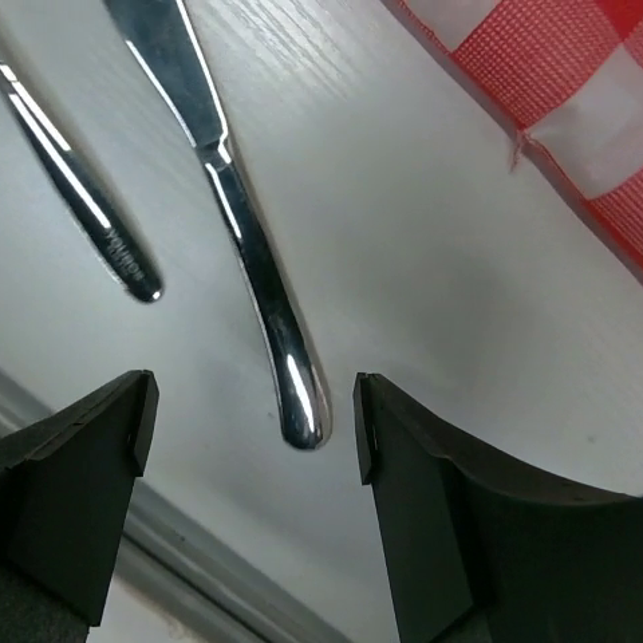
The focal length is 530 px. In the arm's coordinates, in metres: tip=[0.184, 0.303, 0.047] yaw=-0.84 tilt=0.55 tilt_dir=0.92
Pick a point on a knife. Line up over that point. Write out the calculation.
Knife: at (156, 27)
Where the gripper would land: (269, 338)
Offset right in the image ≈ -0.033 m
Offset up in the image ≈ 0.097 m
Image right, in the arm's axes = (cos(yaw), sin(yaw)) = (cos(-0.84), sin(-0.84)) = (0.667, -0.745)
Image up, in the arm's axes = (-sin(yaw), cos(yaw)) = (0.745, 0.667)
Move = offset right * image right + offset up * image up = -0.033 * (0.667, -0.745) + 0.097 * (0.745, 0.667) = (0.050, 0.089) m
Goal = tip + move = (0.184, 0.303) + (0.050, 0.089) = (0.234, 0.392) m
Length of the move = sqrt(0.050^2 + 0.089^2) = 0.102 m
Lined up before moving (within 0.02 m)? 0.102 >= 0.02, so no
